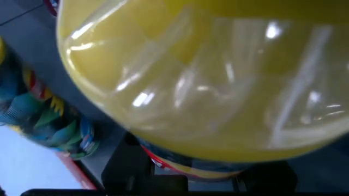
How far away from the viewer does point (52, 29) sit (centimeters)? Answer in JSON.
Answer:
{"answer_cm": 44.9}
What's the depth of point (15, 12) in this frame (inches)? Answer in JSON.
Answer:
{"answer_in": 19.4}
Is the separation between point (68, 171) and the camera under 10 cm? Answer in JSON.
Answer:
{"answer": false}
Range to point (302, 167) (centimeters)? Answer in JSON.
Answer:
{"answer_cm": 27.9}
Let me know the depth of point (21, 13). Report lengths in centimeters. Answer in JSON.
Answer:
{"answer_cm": 48.8}
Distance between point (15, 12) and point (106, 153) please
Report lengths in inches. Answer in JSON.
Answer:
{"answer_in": 19.8}
